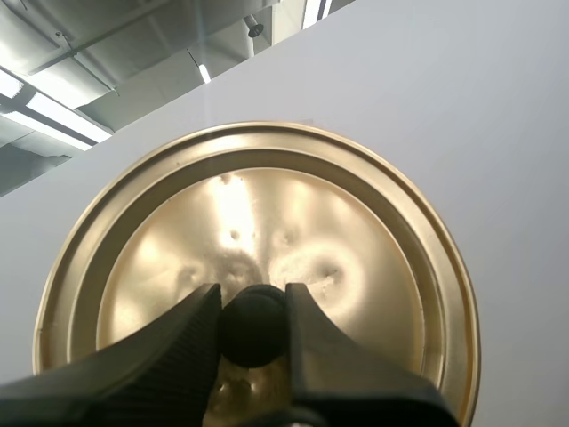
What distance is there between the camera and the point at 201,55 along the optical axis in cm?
122.4

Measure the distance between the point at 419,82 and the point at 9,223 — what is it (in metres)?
0.391

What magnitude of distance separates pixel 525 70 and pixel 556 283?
20.9cm

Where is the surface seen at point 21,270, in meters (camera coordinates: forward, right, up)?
(0.290, -0.226, -0.053)

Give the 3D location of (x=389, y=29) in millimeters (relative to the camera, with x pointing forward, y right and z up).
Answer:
(341, 100, 178)

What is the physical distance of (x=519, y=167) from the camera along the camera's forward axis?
0.328m

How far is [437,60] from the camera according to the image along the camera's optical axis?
338 millimetres

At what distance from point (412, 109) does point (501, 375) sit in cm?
26.1

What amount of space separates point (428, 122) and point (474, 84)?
63 millimetres

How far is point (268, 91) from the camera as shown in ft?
1.067

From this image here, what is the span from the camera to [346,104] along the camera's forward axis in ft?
1.074

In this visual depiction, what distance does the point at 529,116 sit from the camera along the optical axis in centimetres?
33.4

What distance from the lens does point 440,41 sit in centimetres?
34.2

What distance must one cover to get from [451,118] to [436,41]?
3.21 inches

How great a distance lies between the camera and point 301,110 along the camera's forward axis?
325 mm

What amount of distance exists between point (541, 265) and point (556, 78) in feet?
0.608

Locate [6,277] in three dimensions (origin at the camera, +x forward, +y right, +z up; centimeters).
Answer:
(28.9, -23.7, -5.8)

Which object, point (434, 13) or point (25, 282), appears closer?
point (25, 282)

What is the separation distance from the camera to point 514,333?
0.318m
